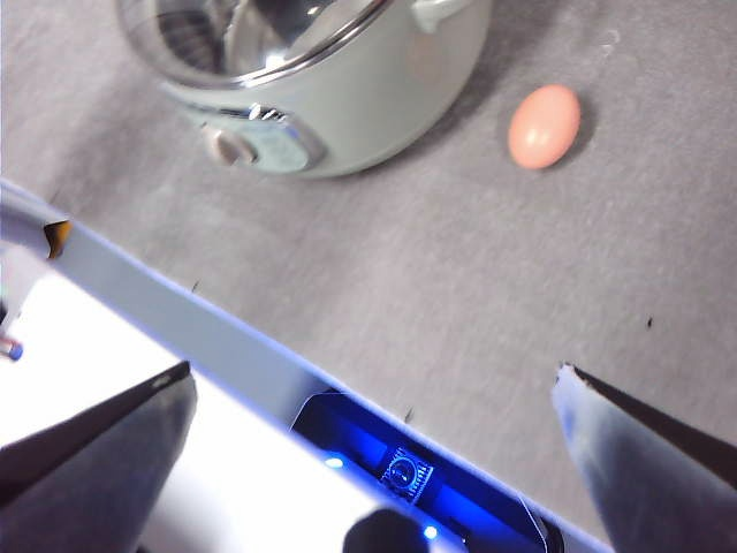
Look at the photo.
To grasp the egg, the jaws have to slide right.
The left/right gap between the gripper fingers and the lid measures 5.4 inches left.
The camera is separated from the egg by 13.3 inches.
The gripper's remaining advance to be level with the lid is 13.6 inches.
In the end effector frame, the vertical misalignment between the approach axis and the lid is 3.7 inches up.
